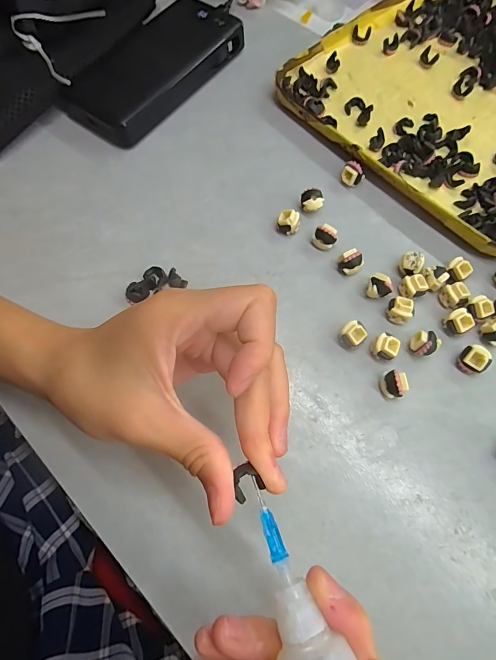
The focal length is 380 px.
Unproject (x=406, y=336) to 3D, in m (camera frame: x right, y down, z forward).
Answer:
(0.103, 0.004, 0.247)

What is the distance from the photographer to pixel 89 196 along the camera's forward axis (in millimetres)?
302

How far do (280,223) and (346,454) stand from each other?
0.16m

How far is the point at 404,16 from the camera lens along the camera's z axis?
347 mm

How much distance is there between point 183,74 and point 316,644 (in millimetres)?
374

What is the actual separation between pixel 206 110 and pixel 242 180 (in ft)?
0.29

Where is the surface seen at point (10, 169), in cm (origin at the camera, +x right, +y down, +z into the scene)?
(-19.4, -13.2, 31.4)

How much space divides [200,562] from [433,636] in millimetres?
123

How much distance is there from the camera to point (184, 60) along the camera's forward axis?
318 mm

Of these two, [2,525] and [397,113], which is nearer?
[397,113]

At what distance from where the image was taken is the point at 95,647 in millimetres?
343

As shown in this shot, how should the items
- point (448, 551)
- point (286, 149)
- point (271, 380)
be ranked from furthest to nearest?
point (286, 149) → point (448, 551) → point (271, 380)

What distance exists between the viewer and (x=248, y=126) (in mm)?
320

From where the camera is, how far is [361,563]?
0.668 ft

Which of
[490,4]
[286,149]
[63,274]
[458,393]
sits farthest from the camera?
[490,4]

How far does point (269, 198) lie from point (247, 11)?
23.3cm

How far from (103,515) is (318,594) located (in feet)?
0.45

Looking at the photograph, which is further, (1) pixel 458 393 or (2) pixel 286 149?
(2) pixel 286 149

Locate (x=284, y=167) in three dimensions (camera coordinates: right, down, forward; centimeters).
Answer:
(2.9, -12.8, 30.0)

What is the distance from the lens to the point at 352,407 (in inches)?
9.20

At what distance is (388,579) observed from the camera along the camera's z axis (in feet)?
0.66

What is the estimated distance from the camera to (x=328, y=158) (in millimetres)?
302
